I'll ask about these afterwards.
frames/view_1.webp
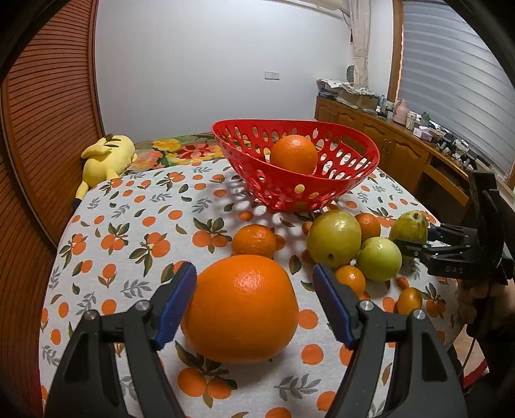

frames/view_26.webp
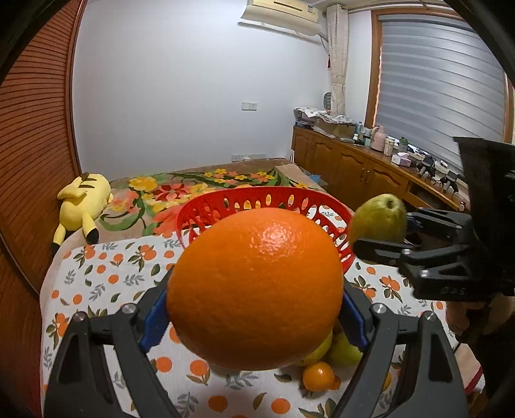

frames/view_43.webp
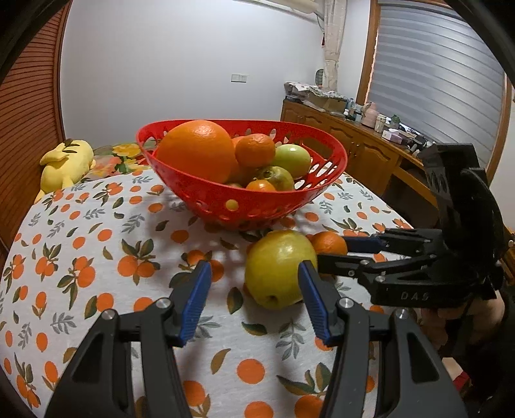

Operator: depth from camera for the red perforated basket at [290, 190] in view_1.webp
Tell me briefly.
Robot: About 8.2 in from the camera.
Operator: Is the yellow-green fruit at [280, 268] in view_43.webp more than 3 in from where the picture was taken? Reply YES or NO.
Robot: YES.
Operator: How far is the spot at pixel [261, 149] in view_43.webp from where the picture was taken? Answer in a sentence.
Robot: It's about 8.1 in away.
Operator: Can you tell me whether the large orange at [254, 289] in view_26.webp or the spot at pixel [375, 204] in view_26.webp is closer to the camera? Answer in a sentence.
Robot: That would be the large orange at [254, 289] in view_26.webp.
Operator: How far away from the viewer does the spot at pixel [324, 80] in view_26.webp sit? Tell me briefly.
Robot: Depth: 79.6 in.
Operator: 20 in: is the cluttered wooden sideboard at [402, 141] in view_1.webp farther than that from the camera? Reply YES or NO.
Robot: YES.
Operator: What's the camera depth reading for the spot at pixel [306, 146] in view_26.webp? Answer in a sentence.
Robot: It's roughly 82.8 in from the lens.
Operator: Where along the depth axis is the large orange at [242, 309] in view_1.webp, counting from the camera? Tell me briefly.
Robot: 3.8 in from the camera.
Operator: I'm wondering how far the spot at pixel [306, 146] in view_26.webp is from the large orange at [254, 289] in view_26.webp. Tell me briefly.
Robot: Around 89.1 in.
